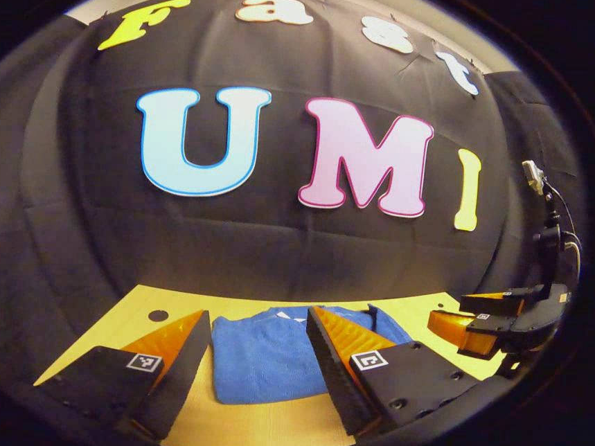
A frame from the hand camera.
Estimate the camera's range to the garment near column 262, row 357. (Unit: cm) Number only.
31.9

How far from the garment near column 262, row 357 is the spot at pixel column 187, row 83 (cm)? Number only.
65.7

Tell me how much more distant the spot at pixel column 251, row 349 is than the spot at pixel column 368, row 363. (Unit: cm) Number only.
26.4

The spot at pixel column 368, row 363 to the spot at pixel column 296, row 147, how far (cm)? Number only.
44.5

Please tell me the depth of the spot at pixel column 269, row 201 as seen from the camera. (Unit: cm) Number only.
46.5

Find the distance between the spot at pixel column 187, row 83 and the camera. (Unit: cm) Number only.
35.7

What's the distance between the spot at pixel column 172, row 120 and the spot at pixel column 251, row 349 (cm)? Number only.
55.6

